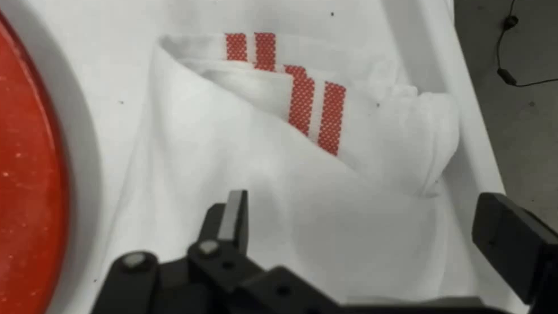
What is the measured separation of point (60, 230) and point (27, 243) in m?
0.016

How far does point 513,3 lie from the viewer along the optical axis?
1067 millimetres

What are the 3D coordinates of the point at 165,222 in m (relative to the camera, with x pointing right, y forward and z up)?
(-0.054, 0.197, -0.031)

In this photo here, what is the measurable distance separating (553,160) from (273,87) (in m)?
1.214

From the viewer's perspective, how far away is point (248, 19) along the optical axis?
0.200m

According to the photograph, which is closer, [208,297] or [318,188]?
[208,297]

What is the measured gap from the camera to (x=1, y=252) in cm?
18.0

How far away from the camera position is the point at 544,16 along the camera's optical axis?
3.563ft

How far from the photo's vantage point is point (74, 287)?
0.663ft

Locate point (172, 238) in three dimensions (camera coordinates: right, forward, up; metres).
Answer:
(-0.050, 0.196, -0.039)

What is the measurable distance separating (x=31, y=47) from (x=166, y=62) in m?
0.060

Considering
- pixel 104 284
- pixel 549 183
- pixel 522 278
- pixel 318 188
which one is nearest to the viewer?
pixel 104 284

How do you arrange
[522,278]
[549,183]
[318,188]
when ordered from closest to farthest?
[522,278] < [318,188] < [549,183]

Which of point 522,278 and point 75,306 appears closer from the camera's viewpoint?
point 522,278

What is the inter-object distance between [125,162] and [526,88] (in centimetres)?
117.3

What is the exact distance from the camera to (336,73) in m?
0.205

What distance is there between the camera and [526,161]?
3.700 feet

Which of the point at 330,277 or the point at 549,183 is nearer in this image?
the point at 330,277

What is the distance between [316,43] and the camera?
202 mm

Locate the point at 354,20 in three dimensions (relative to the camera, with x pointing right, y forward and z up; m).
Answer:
(0.038, 0.209, 0.069)

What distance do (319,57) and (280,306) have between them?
14.2 centimetres

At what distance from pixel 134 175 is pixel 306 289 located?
12.9 centimetres

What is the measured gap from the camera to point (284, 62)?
0.652 feet
